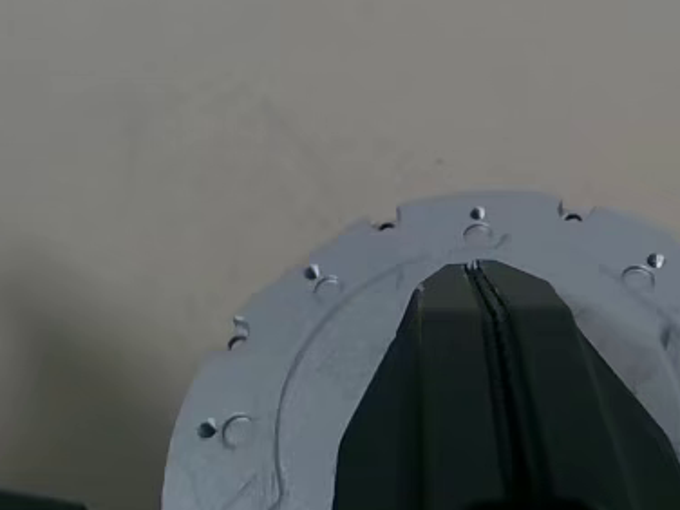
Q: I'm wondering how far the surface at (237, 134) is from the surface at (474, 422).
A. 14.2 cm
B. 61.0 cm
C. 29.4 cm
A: A
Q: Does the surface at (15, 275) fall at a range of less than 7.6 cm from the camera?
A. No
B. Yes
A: A
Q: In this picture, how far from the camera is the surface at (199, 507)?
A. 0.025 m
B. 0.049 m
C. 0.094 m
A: C
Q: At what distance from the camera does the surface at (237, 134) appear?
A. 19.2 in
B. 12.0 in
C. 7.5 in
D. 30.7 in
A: C
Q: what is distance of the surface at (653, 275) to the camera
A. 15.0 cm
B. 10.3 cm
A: B
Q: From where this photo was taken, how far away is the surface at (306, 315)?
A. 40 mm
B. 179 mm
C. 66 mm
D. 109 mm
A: D
